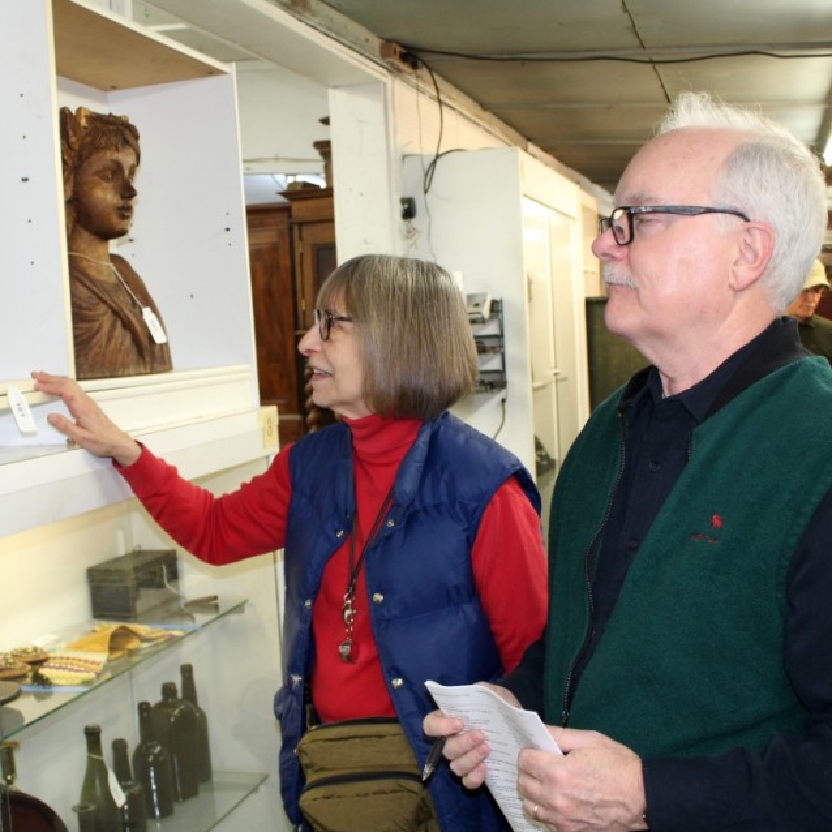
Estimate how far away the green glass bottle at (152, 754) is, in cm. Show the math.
Opposite edges: (146, 701), (159, 820)
Actual span ≈ 25.2 cm
Span in the image = √((159 − 146)² + (820 − 701)²) = 120 px
Focal length ≈ 1110 px
Distance from the camera = focal length × actual span ÷ span in the image = 1110 × 25.2 ÷ 120 = 233.1 cm
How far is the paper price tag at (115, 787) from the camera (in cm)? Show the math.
Opposite edges: (107, 770), (124, 805)
Actual span ≈ 7.6 cm
Span in the image = √((124 − 107)² + (805 − 770)²) = 39 px
Distance from the camera = focal length × actual span ÷ span in the image = 1110 × 7.6 ÷ 39 = 216.3 cm
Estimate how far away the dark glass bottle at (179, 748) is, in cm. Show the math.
Opposite edges: (169, 681), (187, 799)
Actual span ≈ 26.4 cm
Span in the image = √((187 − 169)² + (799 − 681)²) = 119 px
Distance from the camera = focal length × actual span ÷ span in the image = 1110 × 26.4 ÷ 119 = 246.3 cm
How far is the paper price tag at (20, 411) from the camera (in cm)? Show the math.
Opposite edges: (12, 386), (31, 435)
Actual span ≈ 8.1 cm
Span in the image = √((31 − 12)² + (435 − 386)²) = 53 px
Distance from the camera = focal length × actual span ÷ span in the image = 1110 × 8.1 ÷ 53 = 169.6 cm
